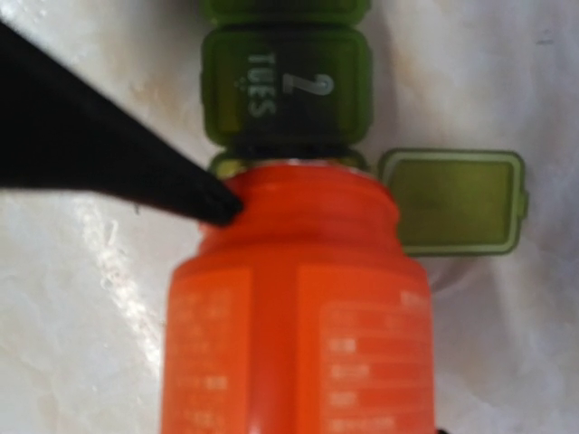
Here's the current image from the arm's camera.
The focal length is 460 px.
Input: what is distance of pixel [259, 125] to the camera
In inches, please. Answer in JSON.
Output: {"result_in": 4.3}
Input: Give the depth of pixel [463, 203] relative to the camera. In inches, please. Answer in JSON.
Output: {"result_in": 4.8}
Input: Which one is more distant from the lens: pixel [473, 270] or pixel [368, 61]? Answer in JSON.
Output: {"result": "pixel [473, 270]"}
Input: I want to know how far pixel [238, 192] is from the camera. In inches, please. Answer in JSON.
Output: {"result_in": 3.2}
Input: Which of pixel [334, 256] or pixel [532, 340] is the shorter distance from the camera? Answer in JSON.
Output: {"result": "pixel [334, 256]"}
